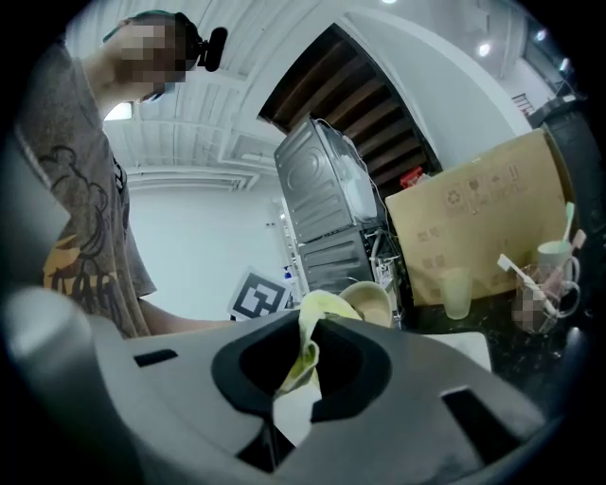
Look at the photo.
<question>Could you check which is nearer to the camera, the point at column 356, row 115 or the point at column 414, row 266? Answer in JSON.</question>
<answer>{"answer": "point at column 414, row 266"}</answer>
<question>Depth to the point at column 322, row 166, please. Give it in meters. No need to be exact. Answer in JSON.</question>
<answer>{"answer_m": 0.8}</answer>
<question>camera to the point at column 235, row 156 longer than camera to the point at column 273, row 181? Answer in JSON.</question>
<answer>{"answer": false}</answer>
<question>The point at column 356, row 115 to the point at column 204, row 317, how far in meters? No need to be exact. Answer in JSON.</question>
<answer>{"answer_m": 3.2}</answer>
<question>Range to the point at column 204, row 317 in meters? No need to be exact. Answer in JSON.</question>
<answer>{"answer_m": 1.6}</answer>
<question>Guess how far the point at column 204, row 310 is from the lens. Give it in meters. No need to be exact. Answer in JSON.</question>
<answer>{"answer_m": 1.6}</answer>
